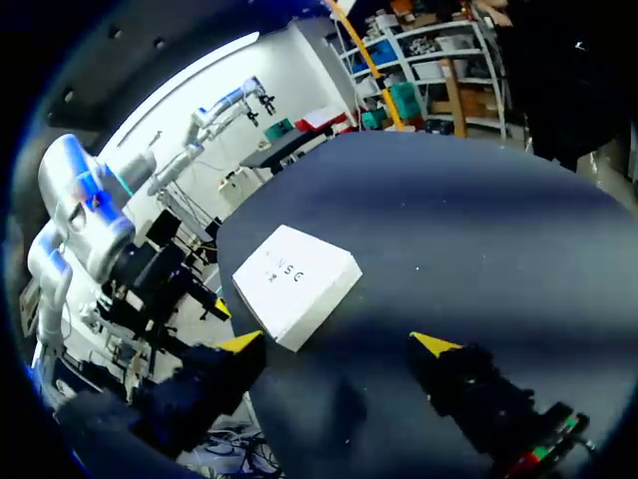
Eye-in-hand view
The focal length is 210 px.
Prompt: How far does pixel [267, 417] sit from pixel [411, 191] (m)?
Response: 0.436 metres

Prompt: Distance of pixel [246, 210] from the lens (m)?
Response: 0.726 metres

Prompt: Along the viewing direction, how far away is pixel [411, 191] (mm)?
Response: 361 millimetres

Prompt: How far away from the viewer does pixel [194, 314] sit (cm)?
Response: 194.6 centimetres

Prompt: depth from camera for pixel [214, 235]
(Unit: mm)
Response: 1858 millimetres

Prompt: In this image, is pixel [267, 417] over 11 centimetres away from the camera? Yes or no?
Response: Yes

